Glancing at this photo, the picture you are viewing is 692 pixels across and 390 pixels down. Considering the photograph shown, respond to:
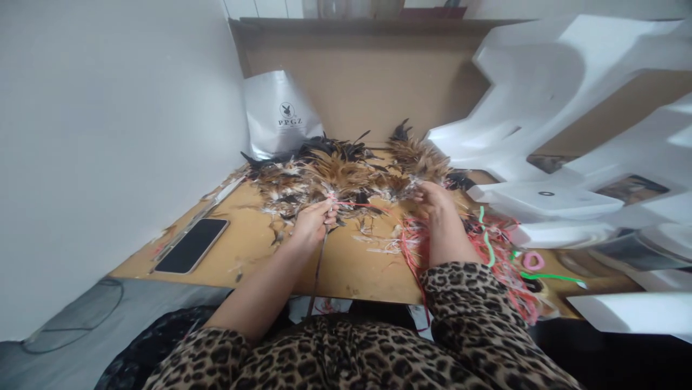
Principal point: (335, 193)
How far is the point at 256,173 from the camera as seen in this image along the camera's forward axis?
2.066ft

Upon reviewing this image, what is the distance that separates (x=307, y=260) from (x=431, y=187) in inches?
12.87

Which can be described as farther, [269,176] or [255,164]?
[255,164]

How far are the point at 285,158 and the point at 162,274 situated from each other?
0.536 metres

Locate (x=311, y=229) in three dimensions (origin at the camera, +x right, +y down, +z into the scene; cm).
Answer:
(-4.2, 8.3, 29.6)

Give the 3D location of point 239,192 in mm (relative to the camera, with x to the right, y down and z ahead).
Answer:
(-311, -5, 557)

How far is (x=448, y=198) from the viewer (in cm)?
35.8

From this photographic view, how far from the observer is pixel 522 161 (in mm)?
578

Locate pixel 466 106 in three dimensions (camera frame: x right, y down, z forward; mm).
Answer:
(517, -459, 676)

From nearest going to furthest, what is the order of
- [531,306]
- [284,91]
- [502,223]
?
[531,306] < [502,223] < [284,91]

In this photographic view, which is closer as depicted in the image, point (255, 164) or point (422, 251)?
point (422, 251)

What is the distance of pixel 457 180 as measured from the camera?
0.598m

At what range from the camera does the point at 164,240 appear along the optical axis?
0.408 meters

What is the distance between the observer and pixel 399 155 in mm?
674

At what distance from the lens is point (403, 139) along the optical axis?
2.469 ft

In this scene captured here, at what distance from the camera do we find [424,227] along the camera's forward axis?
1.417 ft

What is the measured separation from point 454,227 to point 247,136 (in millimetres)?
721

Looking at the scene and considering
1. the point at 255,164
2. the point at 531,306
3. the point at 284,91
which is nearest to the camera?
the point at 531,306

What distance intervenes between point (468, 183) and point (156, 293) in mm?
1570

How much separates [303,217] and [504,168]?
29.27 inches

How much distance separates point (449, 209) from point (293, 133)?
556 millimetres

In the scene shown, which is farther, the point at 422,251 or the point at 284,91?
the point at 284,91

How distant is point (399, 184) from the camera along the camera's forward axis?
524 millimetres
